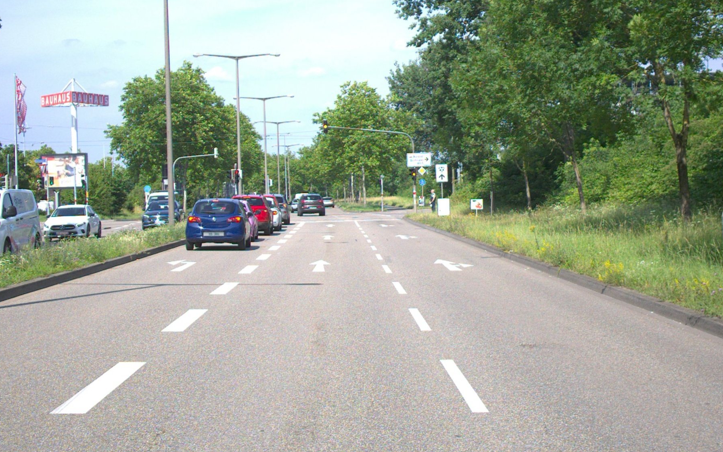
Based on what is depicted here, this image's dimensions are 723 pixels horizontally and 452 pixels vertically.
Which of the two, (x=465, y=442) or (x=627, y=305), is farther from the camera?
(x=627, y=305)

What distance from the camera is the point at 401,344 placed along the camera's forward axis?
14562 mm

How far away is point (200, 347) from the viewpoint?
14.2 metres

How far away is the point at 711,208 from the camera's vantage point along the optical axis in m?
35.3

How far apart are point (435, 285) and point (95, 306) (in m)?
6.71

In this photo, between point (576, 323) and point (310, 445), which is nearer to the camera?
point (310, 445)

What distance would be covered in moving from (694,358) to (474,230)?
3406 centimetres

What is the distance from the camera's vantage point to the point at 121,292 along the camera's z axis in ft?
72.2

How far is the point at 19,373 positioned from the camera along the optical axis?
12.2 meters

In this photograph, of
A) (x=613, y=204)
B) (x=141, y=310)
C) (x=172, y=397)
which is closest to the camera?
(x=172, y=397)

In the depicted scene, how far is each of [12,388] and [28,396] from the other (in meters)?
0.46

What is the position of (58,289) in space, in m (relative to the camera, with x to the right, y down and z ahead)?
(-4.95, 1.02, 22.53)

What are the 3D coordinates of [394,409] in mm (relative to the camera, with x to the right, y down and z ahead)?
(243, 1349, 10260)

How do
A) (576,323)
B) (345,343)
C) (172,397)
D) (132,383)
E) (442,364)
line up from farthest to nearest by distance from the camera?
(576,323), (345,343), (442,364), (132,383), (172,397)

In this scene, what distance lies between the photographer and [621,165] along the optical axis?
5445 cm

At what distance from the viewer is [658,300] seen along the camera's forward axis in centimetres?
1851

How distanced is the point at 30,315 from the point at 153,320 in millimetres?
1627

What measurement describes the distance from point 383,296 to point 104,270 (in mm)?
8325

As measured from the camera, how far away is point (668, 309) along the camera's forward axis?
58.7 ft

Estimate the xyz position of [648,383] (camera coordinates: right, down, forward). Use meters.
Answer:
(2.36, 1.29, 11.41)

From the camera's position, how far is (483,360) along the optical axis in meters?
13.1

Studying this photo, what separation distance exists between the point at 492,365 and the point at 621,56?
19.9 m

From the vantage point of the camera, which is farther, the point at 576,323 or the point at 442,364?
the point at 576,323
